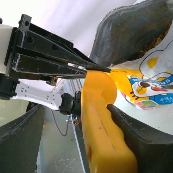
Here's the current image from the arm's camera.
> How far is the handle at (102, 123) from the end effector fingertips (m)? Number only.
0.049
